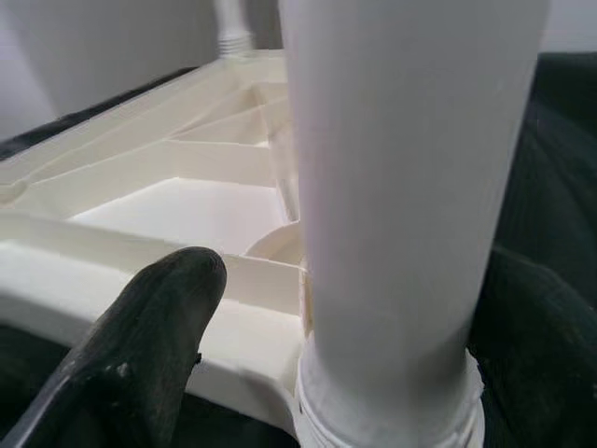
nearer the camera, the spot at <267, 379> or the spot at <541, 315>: The spot at <541, 315>
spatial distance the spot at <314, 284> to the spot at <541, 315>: 1.6 in
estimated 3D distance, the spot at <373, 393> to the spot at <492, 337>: 1.0 in
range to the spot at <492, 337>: 2.8 in
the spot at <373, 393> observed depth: 3.0 in
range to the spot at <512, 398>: 2.6 in
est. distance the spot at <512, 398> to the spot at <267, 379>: 2.5 in
